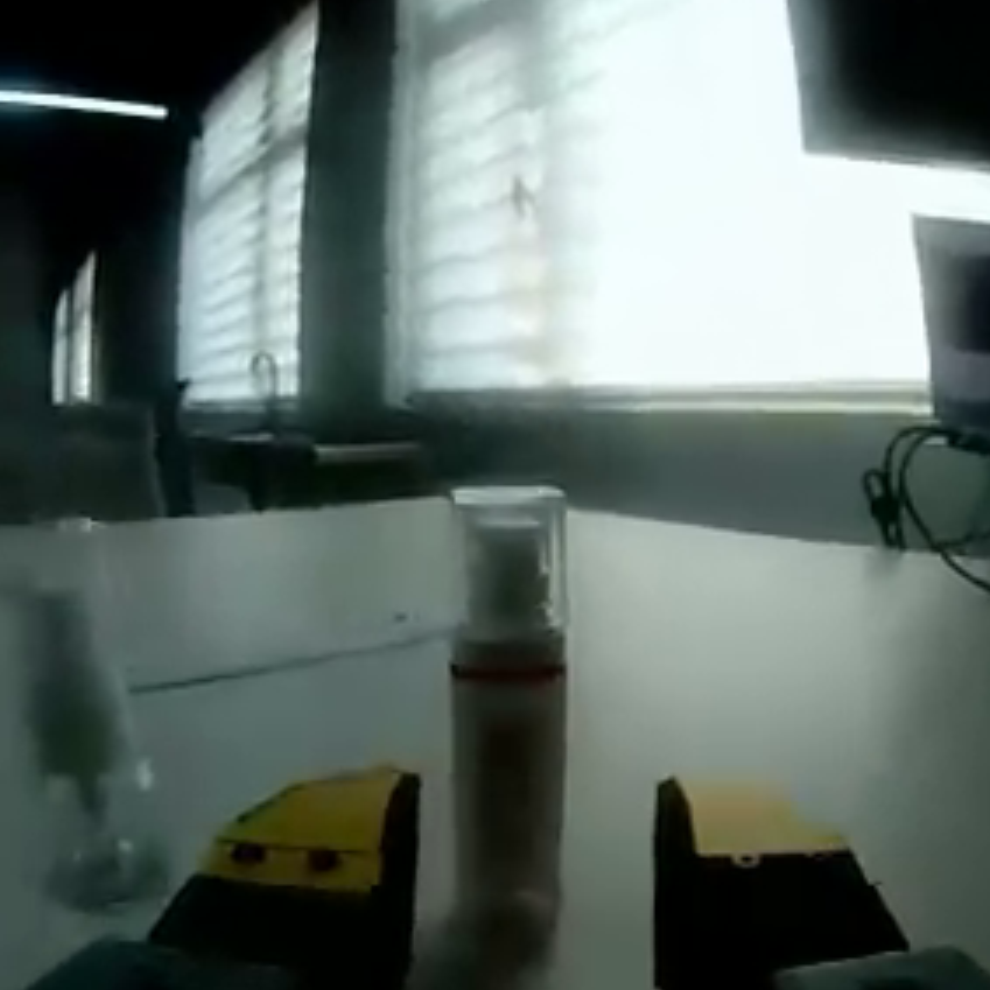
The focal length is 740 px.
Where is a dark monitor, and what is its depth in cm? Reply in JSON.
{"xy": [984, 40], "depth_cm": 62.7}
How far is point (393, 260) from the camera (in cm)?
215.0
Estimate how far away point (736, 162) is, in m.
1.300
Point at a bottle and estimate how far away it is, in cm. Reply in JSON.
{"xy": [508, 648], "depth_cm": 16.8}
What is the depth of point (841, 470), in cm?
116.1
